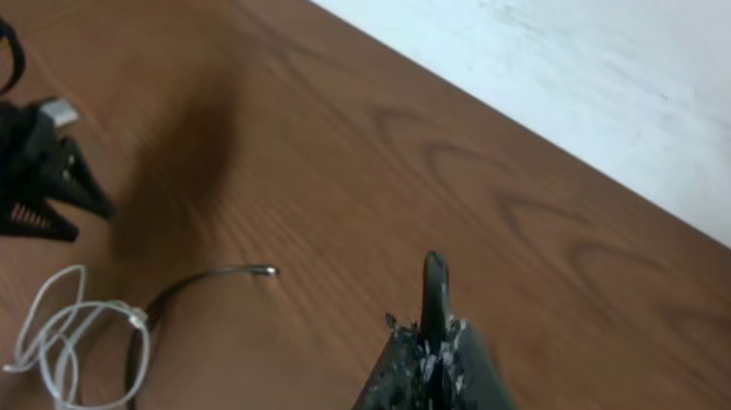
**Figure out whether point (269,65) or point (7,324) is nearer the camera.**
Point (7,324) is closer.

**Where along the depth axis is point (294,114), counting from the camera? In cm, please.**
I'd say 69.9 cm.

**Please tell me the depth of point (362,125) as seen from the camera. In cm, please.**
Around 67.4 cm.

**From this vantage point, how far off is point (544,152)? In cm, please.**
It's roughly 61.9 cm from the lens.

